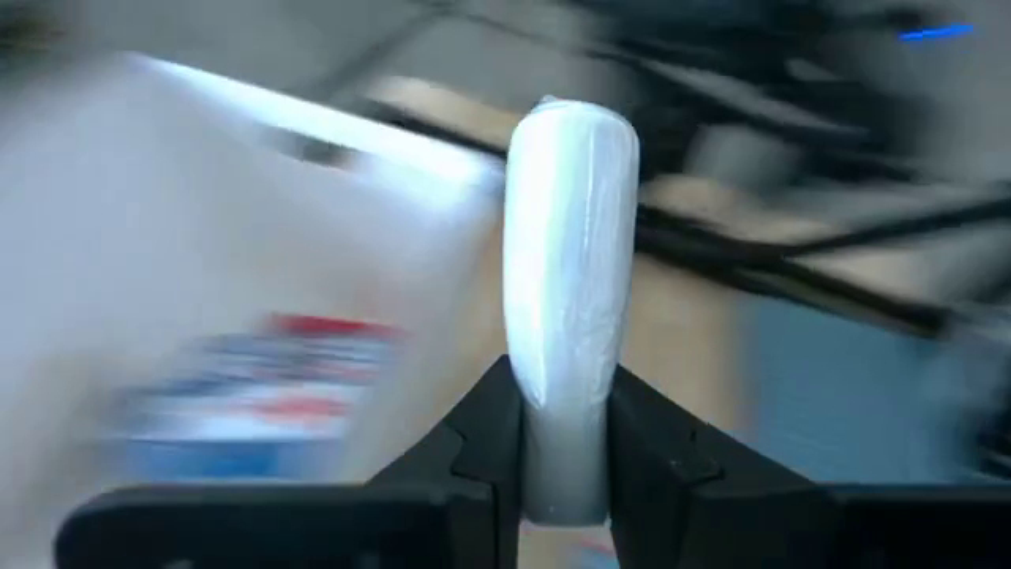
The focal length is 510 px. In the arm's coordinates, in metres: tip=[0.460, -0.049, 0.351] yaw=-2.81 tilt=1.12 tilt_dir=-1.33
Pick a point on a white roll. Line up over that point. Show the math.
White roll: pixel (571, 252)
Going straight down, the gripper lands at: (557, 380)
Offset right in the image ≈ -0.008 m (measured parallel to the ground, though from here the point appears right of the landing spot)
Offset up in the image ≈ -0.001 m
Image right, in the arm's axes = (cos(yaw), sin(yaw)) = (cos(-2.81), sin(-2.81)) = (-0.946, -0.326)
Image up, in the arm's axes = (-sin(yaw), cos(yaw)) = (0.326, -0.946)
Move = offset right × image right + offset up × image up = -0.008 × (-0.946, -0.326) + (-0.001) × (0.326, -0.946) = (0.007, 0.004) m
Target = tip + move = (0.460, -0.049) + (0.007, 0.004) = (0.467, -0.045) m
Distance to move = √(0.007² + 0.004²) = 0.008 m
Lined up before the move (within 0.02 m)? 0.008 < 0.02, so yes
